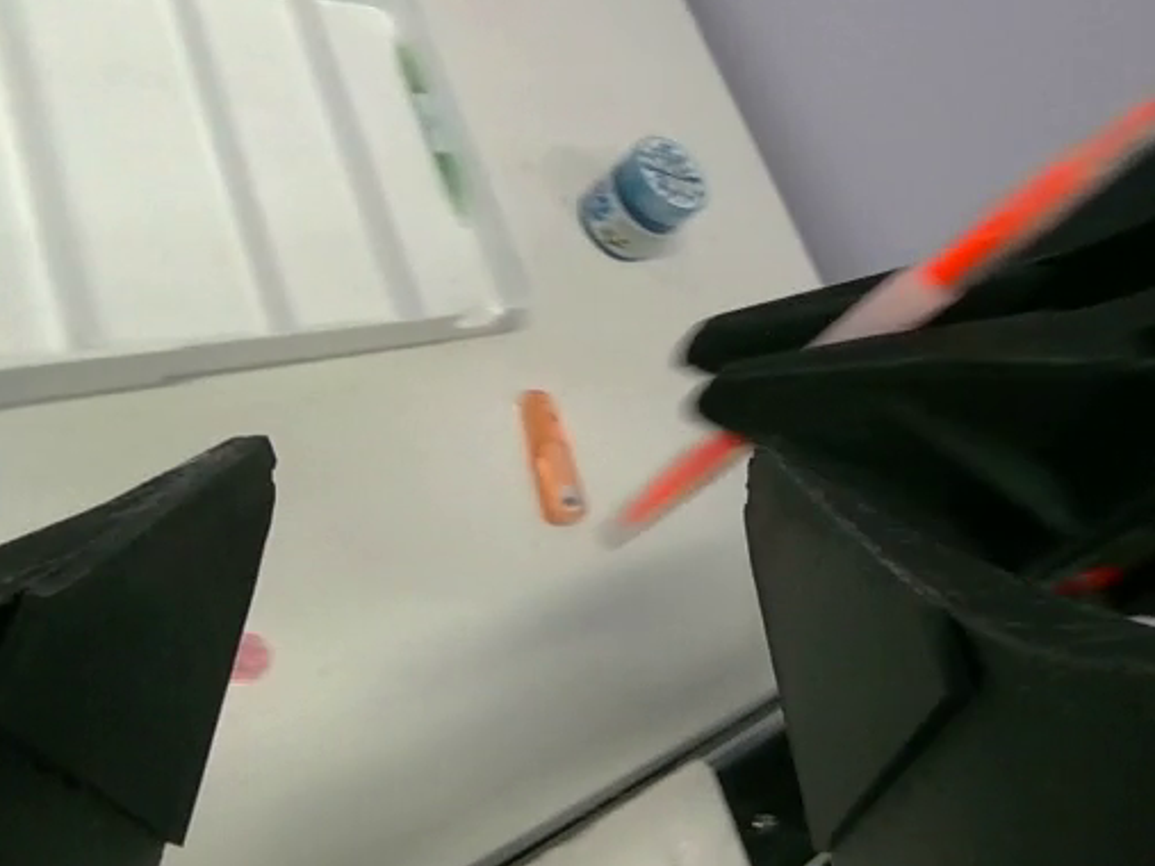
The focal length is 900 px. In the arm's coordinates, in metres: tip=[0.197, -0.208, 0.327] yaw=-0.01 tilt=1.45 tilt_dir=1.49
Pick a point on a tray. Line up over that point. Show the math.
Tray: pixel (156, 356)
Where the gripper would land: (115, 723)
Error right in the image: about -0.026 m (as if seen from straight overhead; perspective puts the point's pixel right of the landing spot)
Error up in the image: about 0.154 m
Image right, in the arm's axes = (cos(yaw), sin(yaw)) = (cos(-0.01), sin(-0.01)) = (1.000, -0.010)
Image up, in the arm's axes = (-sin(yaw), cos(yaw)) = (0.010, 1.000)
Move = error right * image right + error up * image up = -0.026 * (1.000, -0.010) + 0.154 * (0.010, 1.000) = (-0.024, 0.154) m
Goal = tip + move = (0.197, -0.208) + (-0.024, 0.154) = (0.173, -0.054) m
Distance to move = sqrt((-0.024)^2 + 0.154^2) = 0.156 m
Lined up to begin with (within 0.02 m)? 0.156 >= 0.02, so no
